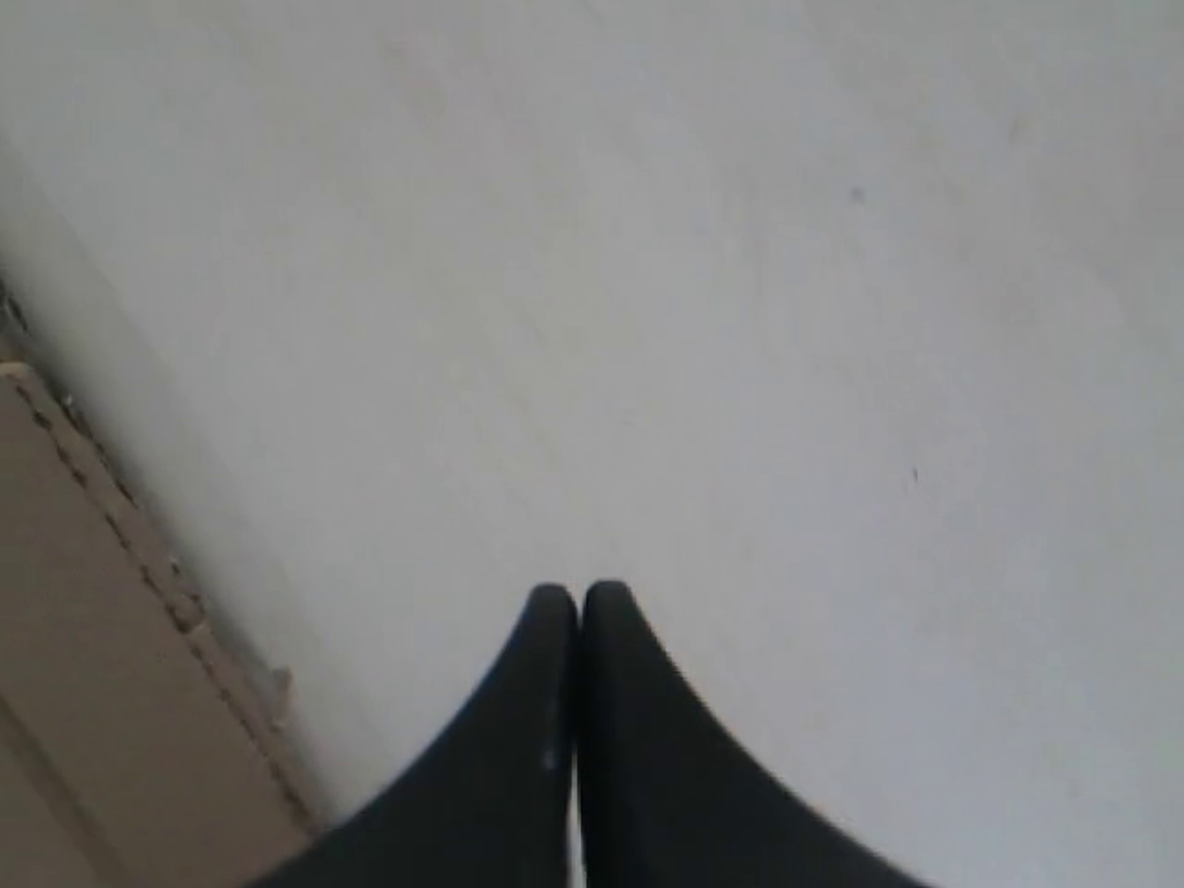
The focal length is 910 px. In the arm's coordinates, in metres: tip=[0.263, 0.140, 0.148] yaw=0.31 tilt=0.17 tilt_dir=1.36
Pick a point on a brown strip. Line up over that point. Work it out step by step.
Brown strip: pixel (74, 650)
Where the gripper would land: (535, 402)
Offset right in the picture ~ -0.119 m
Offset up in the picture ~ -0.058 m
Picture right, in the arm's axes = (cos(yaw), sin(yaw)) = (cos(0.31), sin(0.31)) = (0.952, 0.305)
Picture up, in the arm's axes = (-sin(yaw), cos(yaw)) = (-0.305, 0.952)
Move = offset right * picture right + offset up * picture up = -0.119 * (0.952, 0.305) + (-0.058) * (-0.305, 0.952) = (-0.096, -0.092) m
Goal = tip + move = (0.263, 0.140) + (-0.096, -0.092) = (0.167, 0.048) m
Length of the move = sqrt((-0.096)**2 + (-0.092)**2) = 0.133 m
Already lined up (within 0.02 m)? 0.133 >= 0.02, so no
